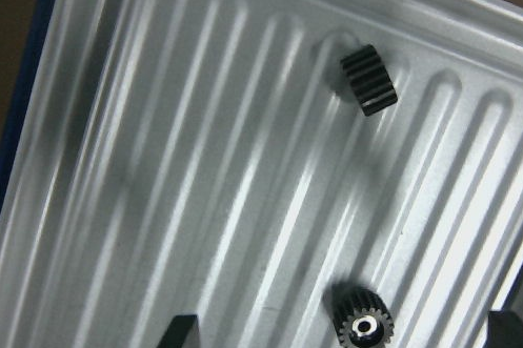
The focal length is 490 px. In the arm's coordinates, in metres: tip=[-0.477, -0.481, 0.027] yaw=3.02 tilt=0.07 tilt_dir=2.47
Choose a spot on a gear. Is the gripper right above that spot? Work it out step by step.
Gear: pixel (363, 322)
Where the gripper would land: (330, 288)
Error right in the image ~ 0.012 m
Error up in the image ~ -0.012 m
Image right, in the arm's axes = (cos(yaw), sin(yaw)) = (cos(3.02), sin(3.02)) = (-0.993, 0.121)
Image up, in the arm's axes = (-sin(yaw), cos(yaw)) = (-0.121, -0.993)
Move = error right * image right + error up * image up = 0.012 * (-0.993, 0.121) + (-0.012) * (-0.121, -0.993) = (-0.010, 0.013) m
New position = tip + move = (-0.477, -0.481) + (-0.010, 0.013) = (-0.487, -0.468) m
Length of the move = sqrt((-0.010)**2 + 0.013**2) = 0.016 m
Lined up (within 0.02 m)? 0.016 < 0.02, so yes
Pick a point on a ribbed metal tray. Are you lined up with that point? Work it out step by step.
Ribbed metal tray: pixel (204, 172)
Where the gripper would land: (330, 288)
Error right in the image ~ -0.045 m
Error up in the image ~ 0.047 m
Image right, in the arm's axes = (cos(yaw), sin(yaw)) = (cos(3.02), sin(3.02)) = (-0.993, 0.121)
Image up, in the arm's axes = (-sin(yaw), cos(yaw)) = (-0.121, -0.993)
Move = error right * image right + error up * image up = -0.045 * (-0.993, 0.121) + 0.047 * (-0.121, -0.993) = (0.039, -0.052) m
New position = tip + move = (-0.477, -0.481) + (0.039, -0.052) = (-0.438, -0.533) m
Length of the move = sqrt(0.039**2 + (-0.052)**2) = 0.065 m
Lined up (within 0.02 m)? 0.065 >= 0.02, so no
